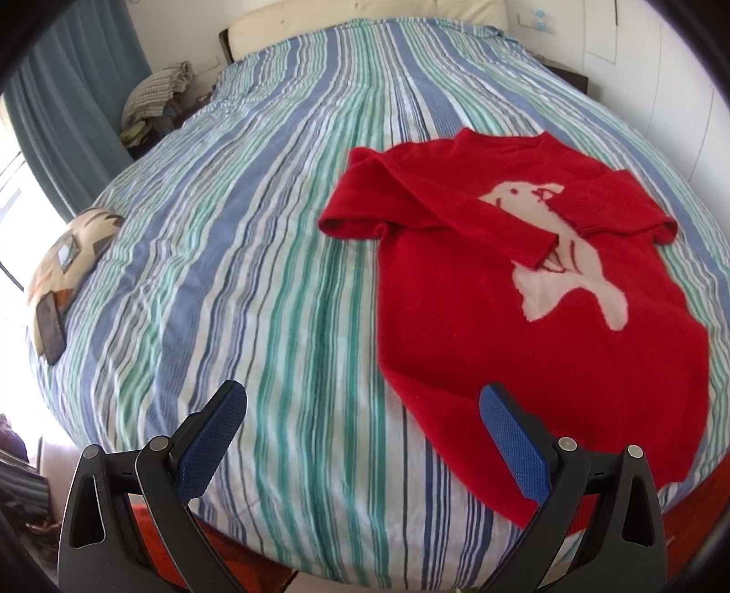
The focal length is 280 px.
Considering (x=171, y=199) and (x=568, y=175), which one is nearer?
(x=568, y=175)

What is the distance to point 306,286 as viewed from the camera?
0.250m

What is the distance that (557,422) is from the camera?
0.142 meters

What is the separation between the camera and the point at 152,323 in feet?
0.872

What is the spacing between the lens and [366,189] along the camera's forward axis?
0.879ft

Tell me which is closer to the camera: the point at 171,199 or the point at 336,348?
the point at 336,348

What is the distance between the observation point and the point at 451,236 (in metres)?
0.243

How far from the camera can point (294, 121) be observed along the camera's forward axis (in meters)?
0.515

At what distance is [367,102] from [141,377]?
645 mm

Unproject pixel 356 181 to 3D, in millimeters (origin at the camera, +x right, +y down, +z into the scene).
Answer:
(-5, -127, 275)

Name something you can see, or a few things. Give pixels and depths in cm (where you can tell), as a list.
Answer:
- striped bed (274, 274): 26.4 cm
- small red sweater (539, 315): 18.6 cm
- patterned cushion (69, 256)
- phone (50, 326)

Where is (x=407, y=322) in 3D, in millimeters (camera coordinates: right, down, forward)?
(35, 14, 210)

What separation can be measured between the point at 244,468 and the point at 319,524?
6.9cm

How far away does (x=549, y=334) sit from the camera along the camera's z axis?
17.6 centimetres

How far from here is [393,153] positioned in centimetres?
32.9

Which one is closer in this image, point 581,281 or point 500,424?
point 500,424

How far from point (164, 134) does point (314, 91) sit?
1.556 meters

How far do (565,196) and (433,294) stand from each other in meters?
0.219
